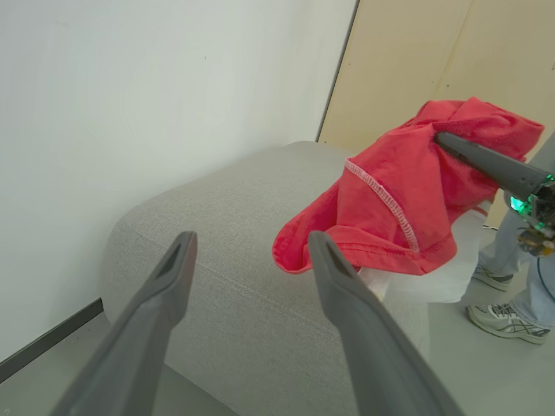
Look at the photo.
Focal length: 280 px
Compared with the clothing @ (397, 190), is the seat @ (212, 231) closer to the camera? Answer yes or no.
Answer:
no
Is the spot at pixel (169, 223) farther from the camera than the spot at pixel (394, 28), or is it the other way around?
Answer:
the spot at pixel (394, 28)
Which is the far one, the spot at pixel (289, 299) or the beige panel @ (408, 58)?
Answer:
the beige panel @ (408, 58)
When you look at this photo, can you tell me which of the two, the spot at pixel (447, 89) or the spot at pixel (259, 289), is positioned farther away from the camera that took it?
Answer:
the spot at pixel (447, 89)
